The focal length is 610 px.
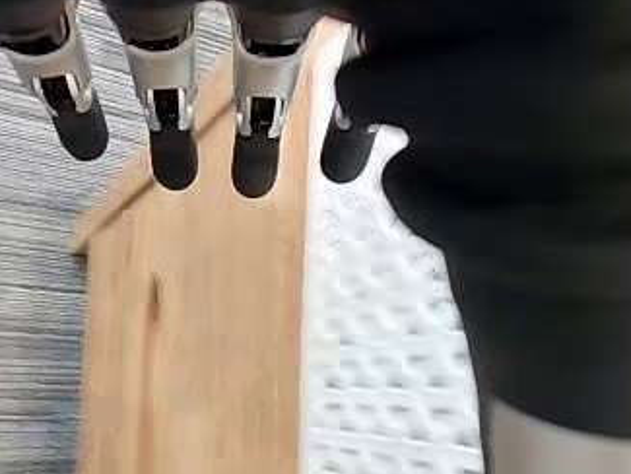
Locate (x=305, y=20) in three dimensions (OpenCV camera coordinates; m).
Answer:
(-0.002, -0.040, 0.117)

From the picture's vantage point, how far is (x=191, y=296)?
0.38 metres

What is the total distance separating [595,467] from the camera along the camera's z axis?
0.08 m

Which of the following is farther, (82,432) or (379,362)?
(82,432)

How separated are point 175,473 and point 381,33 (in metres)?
0.35

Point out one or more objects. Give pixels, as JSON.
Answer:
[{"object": "black ribbed cover", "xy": [527, 68]}]

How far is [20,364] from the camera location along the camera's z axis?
21.13 inches

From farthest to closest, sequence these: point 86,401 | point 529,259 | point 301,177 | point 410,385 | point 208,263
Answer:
1. point 86,401
2. point 208,263
3. point 301,177
4. point 410,385
5. point 529,259

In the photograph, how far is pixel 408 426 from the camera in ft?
0.71

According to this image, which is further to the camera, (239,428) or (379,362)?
(239,428)

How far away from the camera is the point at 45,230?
0.57 metres

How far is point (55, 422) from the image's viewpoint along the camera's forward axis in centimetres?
54.5

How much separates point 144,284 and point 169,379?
9.5cm

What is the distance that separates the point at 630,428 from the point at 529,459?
15mm

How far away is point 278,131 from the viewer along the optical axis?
0.578 ft

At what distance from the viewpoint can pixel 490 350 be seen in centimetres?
8.3

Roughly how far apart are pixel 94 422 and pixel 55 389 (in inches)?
2.60

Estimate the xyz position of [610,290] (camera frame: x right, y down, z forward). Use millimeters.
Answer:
(30, 6, 69)
